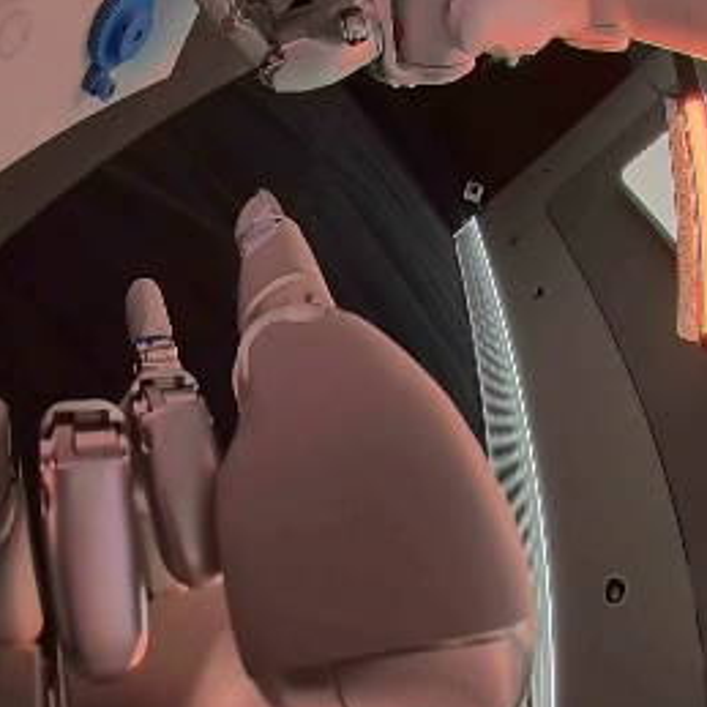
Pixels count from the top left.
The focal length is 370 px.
Along the camera's viewing axis, the spot at 170,9 is 24.2 cm out.
From the lens, the spot at 484,227 is about 303.2 cm away.
The depth of the spot at 1,208 is 20.0 cm.
